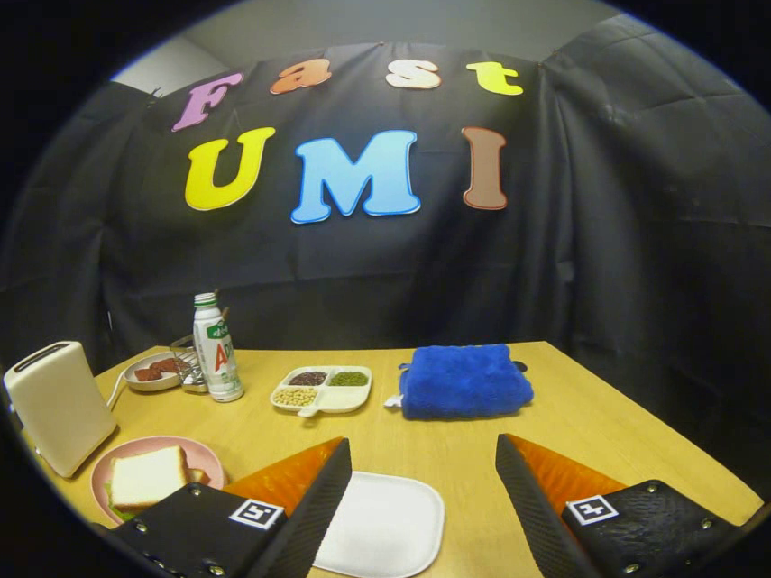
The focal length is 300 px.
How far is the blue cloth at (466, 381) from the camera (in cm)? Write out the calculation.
Real size ≈ 18.4 cm
Edges: (399, 383), (526, 380)
Size in the image = √((526 − 399)² + (383 − 380)²) = 127 px
Depth = focal length × real size ÷ size in the image = 300 × 18.4 ÷ 127 = 43.5 cm
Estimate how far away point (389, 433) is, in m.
0.37
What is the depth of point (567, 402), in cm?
41.7
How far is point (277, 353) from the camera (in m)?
0.67
